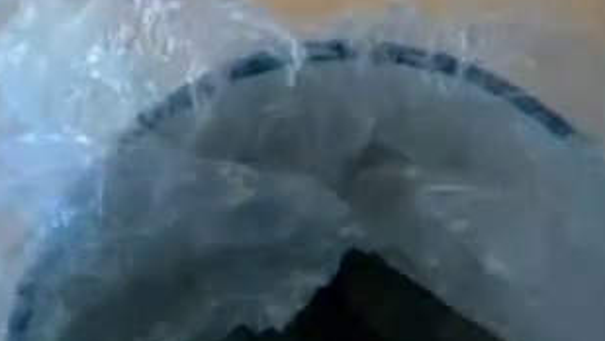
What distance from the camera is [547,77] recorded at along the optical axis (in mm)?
206

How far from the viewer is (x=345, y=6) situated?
19.4 centimetres

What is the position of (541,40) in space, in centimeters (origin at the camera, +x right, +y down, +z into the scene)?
(7.6, -4.1, 20.7)

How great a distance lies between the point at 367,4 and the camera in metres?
0.195

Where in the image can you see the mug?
(279, 79)

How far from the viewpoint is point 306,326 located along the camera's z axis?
0.077 m

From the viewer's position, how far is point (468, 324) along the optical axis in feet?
0.245

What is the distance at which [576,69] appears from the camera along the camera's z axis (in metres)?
0.209

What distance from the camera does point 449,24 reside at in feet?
0.657

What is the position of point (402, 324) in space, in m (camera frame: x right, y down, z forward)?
(0.011, 0.017, 0.074)

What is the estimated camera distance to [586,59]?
0.688 ft
